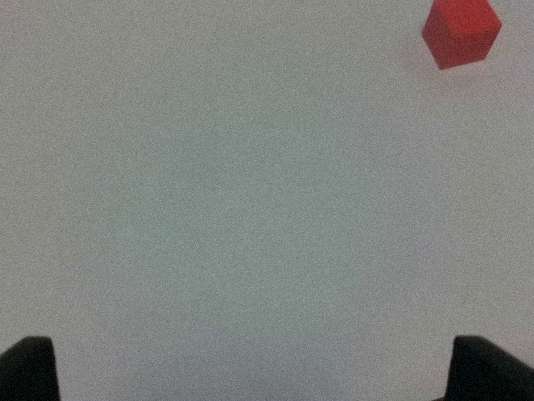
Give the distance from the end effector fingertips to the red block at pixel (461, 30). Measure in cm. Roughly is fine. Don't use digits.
thirty-eight centimetres
